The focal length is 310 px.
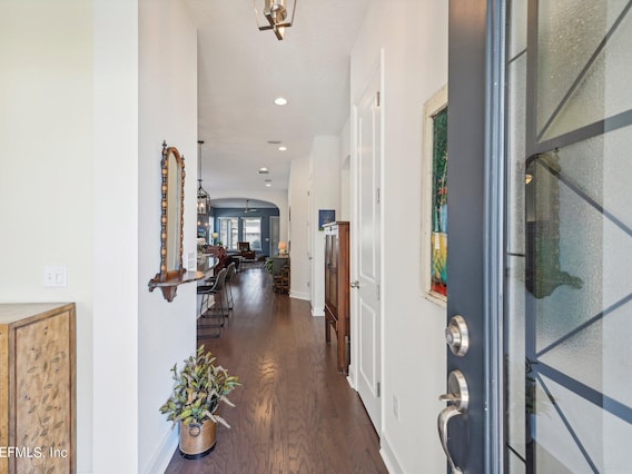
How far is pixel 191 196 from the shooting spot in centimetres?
243

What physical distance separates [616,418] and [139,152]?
1813 mm

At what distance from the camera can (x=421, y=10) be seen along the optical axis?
1461 millimetres

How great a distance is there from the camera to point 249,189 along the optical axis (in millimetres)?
11594

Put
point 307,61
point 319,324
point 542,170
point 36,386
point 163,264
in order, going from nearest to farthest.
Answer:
point 542,170 < point 36,386 < point 163,264 < point 307,61 < point 319,324

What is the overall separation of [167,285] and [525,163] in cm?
169

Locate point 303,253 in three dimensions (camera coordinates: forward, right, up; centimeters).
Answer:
(666, -29, -34)

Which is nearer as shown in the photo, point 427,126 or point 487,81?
point 487,81

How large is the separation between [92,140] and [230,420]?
6.74ft

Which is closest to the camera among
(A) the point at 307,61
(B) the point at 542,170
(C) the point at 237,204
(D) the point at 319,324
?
(B) the point at 542,170

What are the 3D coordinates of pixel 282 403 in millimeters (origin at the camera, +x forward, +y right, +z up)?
(2524, -283, -1351)

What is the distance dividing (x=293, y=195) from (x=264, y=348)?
4041mm

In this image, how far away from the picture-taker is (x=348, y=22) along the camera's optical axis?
247 centimetres

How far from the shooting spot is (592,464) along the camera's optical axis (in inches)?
21.7

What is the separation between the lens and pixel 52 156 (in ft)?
5.14

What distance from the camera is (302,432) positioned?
7.09ft

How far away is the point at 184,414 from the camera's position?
1.80m

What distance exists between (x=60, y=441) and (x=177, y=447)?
0.72 m

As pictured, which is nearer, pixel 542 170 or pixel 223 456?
pixel 542 170

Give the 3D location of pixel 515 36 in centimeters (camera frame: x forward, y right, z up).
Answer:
(63, 39, 39)

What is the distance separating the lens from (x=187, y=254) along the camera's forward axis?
231 cm

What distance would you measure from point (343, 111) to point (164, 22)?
2.86 m
